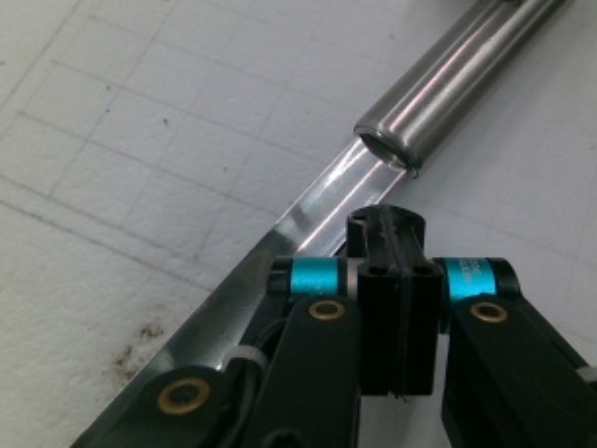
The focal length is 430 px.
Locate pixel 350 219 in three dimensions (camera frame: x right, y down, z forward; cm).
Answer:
(1.2, -0.1, 9.4)

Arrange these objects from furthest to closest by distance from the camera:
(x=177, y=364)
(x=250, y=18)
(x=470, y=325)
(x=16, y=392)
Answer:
(x=250, y=18), (x=16, y=392), (x=177, y=364), (x=470, y=325)

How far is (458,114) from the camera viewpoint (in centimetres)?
11.5

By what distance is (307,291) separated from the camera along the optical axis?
8.1 cm

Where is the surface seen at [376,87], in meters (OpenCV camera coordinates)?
(0.024, -0.043, 0.131)

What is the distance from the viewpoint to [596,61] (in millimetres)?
127

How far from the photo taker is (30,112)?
13.9 cm

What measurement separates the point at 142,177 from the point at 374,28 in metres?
0.087

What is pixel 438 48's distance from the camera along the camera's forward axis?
0.123 m

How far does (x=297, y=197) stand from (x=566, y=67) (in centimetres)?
9.6

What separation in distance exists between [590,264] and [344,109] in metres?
0.083

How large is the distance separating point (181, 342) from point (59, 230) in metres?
0.058

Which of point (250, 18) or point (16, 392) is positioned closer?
point (16, 392)

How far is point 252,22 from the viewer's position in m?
0.142

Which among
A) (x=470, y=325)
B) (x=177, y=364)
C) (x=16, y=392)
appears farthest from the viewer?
(x=16, y=392)

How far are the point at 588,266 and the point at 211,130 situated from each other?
0.114 m

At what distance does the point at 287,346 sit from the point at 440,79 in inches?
3.48

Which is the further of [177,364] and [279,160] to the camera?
[279,160]

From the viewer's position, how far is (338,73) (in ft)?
0.439

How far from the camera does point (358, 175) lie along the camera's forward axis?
0.399 ft

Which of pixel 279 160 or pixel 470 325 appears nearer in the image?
pixel 470 325

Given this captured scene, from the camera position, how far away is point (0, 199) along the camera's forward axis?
131 millimetres

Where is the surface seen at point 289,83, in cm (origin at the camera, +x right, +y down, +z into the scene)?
(-0.2, -4.4, 13.4)
